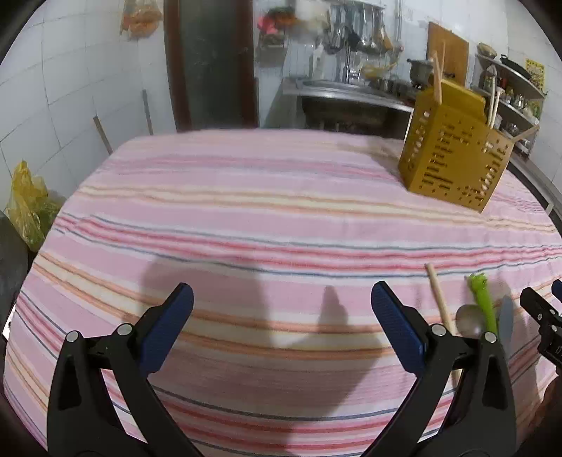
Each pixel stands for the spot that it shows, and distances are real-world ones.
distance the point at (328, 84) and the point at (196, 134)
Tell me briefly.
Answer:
My estimate is 94.1 centimeters.
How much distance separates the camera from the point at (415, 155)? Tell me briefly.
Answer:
I'd estimate 23.7 centimeters.
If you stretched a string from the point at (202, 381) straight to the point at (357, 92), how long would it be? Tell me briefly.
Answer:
About 108.0 centimeters.
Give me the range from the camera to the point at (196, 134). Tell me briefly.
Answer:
Looks like 36.1 centimeters.
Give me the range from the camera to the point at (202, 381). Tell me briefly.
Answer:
It's roughly 10.1 centimeters from the lens.
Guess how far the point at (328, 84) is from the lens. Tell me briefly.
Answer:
Depth: 97.6 centimeters.
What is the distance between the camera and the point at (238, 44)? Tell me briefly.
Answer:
103.5 centimeters.
